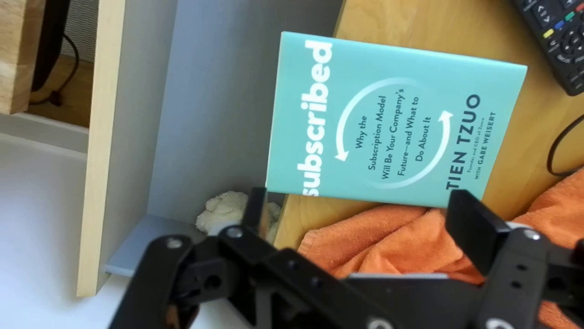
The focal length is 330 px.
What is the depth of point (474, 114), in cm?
32.9
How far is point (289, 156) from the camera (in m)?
0.334
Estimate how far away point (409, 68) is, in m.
0.310
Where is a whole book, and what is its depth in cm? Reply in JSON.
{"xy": [392, 123], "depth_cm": 33.0}
